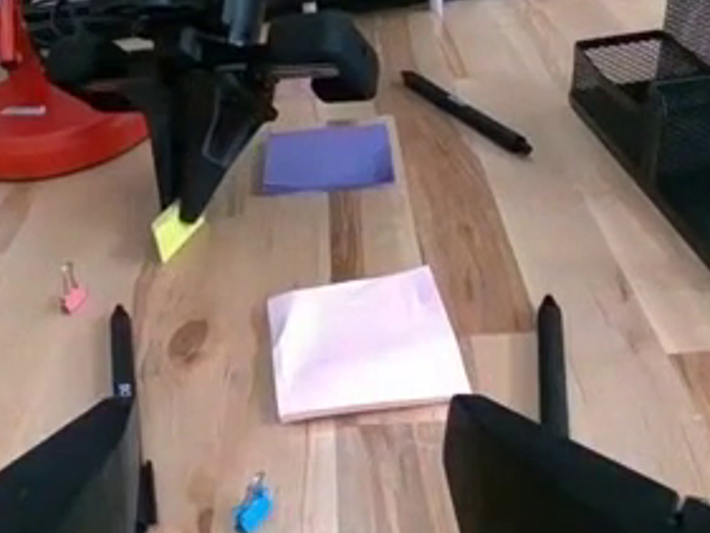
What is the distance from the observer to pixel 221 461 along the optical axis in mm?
311

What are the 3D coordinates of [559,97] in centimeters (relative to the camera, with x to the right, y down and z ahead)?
(12.9, -10.9, 55.5)

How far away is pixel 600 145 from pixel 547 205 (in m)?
0.07

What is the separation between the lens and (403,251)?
0.42 meters

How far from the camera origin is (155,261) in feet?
1.41

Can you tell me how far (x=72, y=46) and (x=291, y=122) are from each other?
171 millimetres

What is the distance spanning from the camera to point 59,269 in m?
0.43

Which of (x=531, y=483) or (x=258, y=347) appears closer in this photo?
(x=531, y=483)

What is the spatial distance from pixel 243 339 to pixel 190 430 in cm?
5.9

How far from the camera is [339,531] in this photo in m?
0.28

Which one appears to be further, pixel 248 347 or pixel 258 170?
pixel 258 170

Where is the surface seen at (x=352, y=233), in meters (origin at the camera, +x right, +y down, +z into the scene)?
(-0.003, -0.017, 0.438)

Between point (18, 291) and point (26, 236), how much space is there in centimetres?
5.7

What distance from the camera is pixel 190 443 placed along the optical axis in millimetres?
319

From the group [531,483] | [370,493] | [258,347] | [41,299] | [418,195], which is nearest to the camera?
[531,483]

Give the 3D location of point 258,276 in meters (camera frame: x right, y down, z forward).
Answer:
(-0.050, 0.005, 0.412)

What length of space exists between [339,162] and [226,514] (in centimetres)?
26.5

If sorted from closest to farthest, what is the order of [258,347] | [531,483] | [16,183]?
[531,483] → [258,347] → [16,183]

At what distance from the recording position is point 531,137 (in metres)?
0.51

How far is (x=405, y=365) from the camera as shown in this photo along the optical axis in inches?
13.77

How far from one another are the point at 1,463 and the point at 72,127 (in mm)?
267

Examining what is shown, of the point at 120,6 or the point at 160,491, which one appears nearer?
the point at 160,491

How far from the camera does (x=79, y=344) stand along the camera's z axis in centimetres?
37.3
